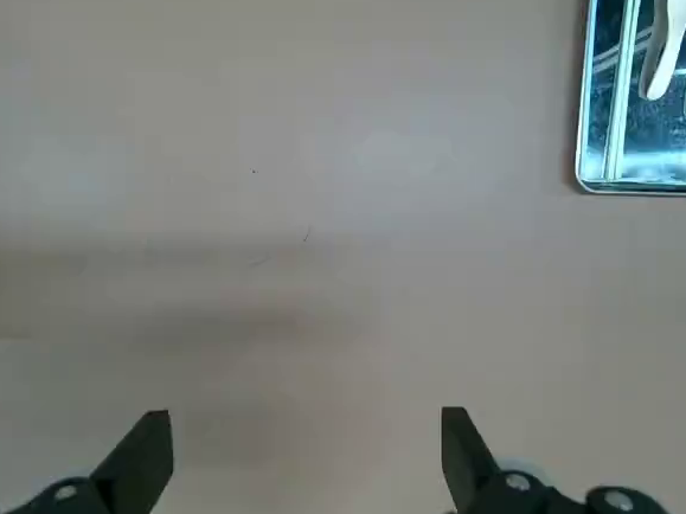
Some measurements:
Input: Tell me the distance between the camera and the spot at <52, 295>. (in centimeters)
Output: 56cm
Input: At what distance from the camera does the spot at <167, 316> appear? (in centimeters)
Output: 56cm
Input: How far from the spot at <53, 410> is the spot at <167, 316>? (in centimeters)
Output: 20cm
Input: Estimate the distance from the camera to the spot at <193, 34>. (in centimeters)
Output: 52cm
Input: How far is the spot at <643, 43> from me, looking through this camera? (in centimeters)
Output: 52cm
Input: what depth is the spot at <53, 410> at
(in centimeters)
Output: 58cm
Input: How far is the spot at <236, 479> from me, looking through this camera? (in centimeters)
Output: 59cm
